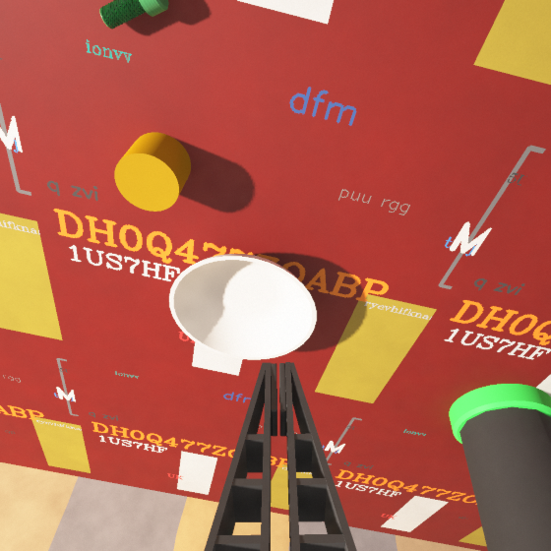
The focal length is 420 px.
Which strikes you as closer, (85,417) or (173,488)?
(85,417)

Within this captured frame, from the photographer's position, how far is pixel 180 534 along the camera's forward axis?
1.895 feet

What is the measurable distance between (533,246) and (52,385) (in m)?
0.458

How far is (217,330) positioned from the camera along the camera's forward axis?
34.0 cm

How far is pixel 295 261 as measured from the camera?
303 millimetres

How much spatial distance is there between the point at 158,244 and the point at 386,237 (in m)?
0.159

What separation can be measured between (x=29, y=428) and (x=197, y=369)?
27.3cm

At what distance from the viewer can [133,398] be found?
0.450 meters

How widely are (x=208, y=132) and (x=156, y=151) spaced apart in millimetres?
32

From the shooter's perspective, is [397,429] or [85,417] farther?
[85,417]

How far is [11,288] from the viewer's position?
0.353 metres

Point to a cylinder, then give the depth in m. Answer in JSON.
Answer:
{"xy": [153, 171], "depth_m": 0.235}

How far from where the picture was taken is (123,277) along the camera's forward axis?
33.1cm

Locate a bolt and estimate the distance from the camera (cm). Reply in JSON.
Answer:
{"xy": [130, 10], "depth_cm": 19.8}

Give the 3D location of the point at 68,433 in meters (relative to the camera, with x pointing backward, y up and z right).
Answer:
(-0.518, -0.193, -0.253)

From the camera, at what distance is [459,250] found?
0.930 ft

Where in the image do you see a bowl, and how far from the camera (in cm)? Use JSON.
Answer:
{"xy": [243, 307], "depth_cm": 33.4}

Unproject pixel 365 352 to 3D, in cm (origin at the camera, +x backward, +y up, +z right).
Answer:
(-36.3, -6.6, 7.7)

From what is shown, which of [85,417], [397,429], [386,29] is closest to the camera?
[386,29]

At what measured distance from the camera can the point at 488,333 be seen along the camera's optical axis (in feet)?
1.090
